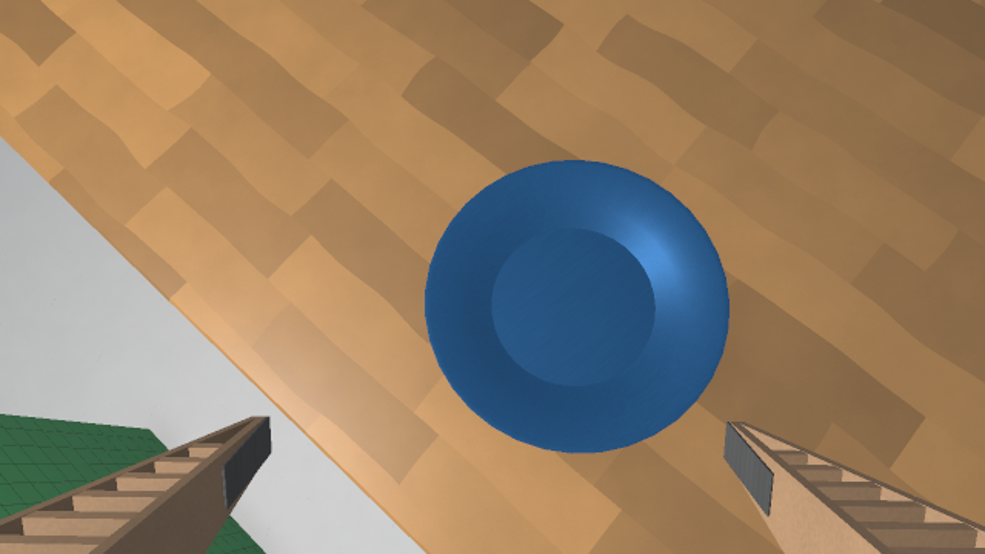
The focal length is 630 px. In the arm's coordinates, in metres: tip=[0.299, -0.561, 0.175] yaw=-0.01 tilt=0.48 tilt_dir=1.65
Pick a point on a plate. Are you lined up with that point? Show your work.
Plate: at (577, 307)
Where the gripper would land: (513, 454)
Offset right in the picture ≈ 0.037 m
Offset up in the picture ≈ 0.082 m
Picture right, in the arm's axes = (cos(yaw), sin(yaw)) = (cos(-0.01), sin(-0.01)) = (1.000, -0.010)
Picture up, in the arm's axes = (-sin(yaw), cos(yaw)) = (0.010, 1.000)
Move = offset right · picture right + offset up · picture up = 0.037 · (1.000, -0.010) + 0.082 · (0.010, 1.000) = (0.038, 0.082) m
Goal = tip + move = (0.299, -0.561) + (0.038, 0.082) = (0.337, -0.479) m
Length of the move = √(0.038² + 0.082²) = 0.090 m
Lined up (within 0.02 m)? 0.090 ≥ 0.02, so no
